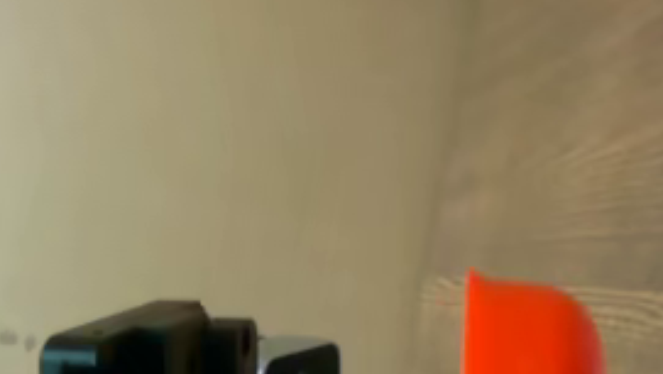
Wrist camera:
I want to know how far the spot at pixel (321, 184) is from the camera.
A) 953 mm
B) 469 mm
A) 953 mm
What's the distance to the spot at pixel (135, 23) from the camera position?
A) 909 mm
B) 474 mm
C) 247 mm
A) 909 mm
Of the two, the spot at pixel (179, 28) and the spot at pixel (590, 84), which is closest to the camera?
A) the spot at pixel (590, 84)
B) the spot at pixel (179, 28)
A) the spot at pixel (590, 84)
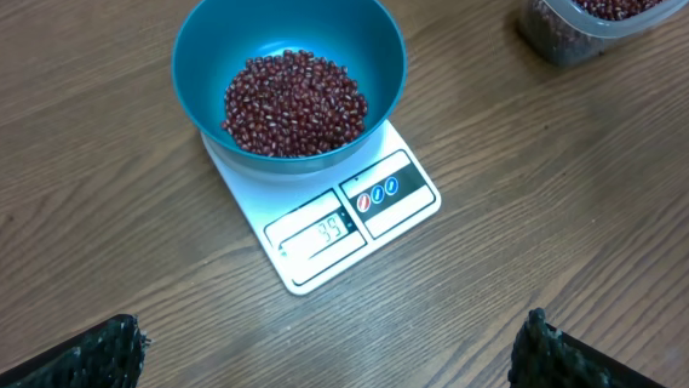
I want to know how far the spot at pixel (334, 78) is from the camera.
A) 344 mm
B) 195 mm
A) 344 mm
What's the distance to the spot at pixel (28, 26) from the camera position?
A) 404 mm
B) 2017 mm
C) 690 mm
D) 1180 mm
A) 404 mm
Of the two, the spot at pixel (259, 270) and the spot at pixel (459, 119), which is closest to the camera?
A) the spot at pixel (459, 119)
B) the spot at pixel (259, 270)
B) the spot at pixel (259, 270)
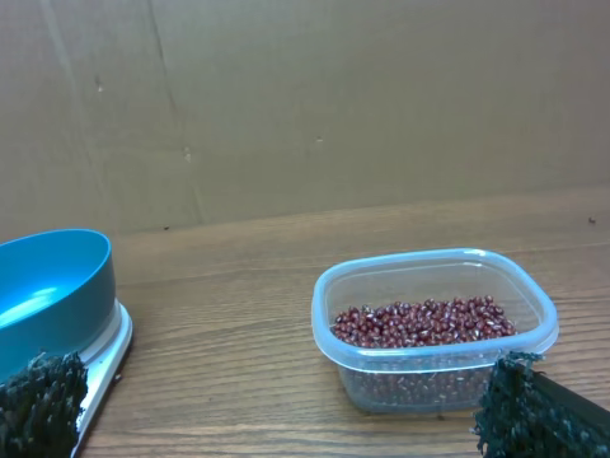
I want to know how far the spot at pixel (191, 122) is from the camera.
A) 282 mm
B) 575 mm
B) 575 mm
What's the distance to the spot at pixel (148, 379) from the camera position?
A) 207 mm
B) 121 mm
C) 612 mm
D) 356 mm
D) 356 mm
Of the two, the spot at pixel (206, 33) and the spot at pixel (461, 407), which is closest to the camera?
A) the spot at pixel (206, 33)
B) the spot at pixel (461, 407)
B) the spot at pixel (461, 407)
